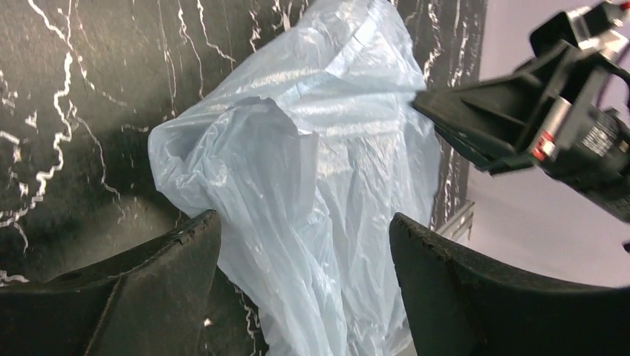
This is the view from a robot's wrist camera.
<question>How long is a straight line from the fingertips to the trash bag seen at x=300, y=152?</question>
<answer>Approximately 0.032m.</answer>
